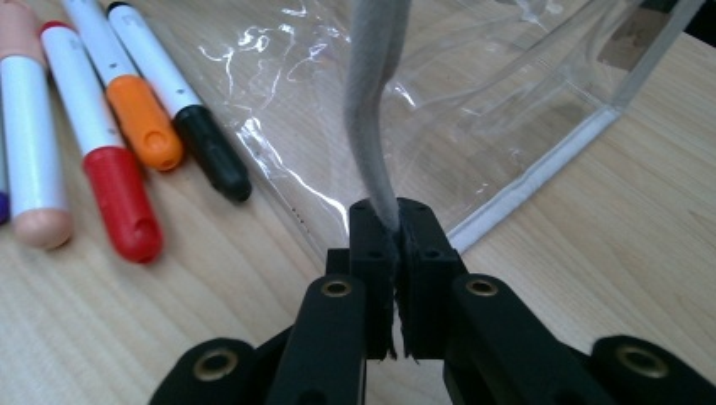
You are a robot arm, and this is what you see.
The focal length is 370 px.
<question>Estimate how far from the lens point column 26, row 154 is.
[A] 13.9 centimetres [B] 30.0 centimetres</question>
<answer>A</answer>
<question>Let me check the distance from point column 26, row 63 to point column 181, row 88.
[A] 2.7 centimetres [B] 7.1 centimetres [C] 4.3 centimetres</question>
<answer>B</answer>
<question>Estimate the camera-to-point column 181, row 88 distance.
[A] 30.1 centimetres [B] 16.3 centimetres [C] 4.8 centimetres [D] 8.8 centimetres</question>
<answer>B</answer>
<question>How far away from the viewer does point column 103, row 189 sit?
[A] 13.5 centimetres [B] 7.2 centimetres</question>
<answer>A</answer>
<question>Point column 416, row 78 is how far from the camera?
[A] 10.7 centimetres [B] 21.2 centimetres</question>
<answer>B</answer>
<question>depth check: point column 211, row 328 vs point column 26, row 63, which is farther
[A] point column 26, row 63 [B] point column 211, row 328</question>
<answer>A</answer>
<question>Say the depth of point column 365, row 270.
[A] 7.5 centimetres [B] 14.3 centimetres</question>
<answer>A</answer>
